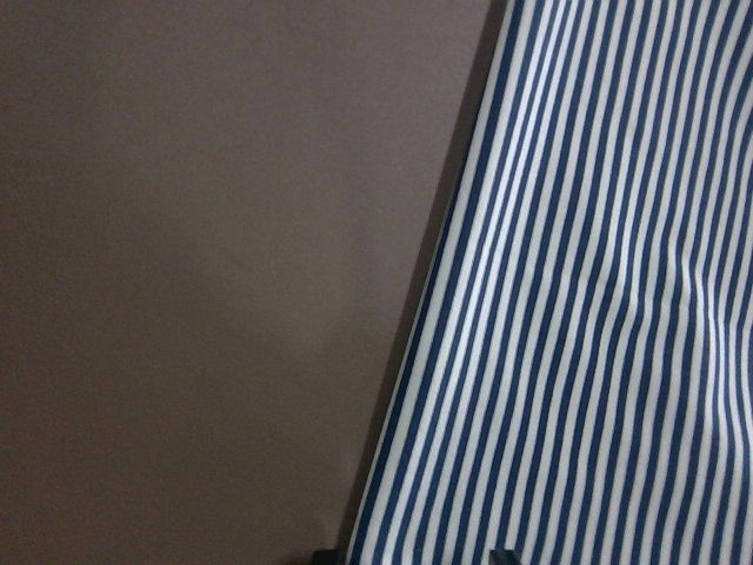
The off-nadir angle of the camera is 15°.
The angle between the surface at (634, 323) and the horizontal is 1°.
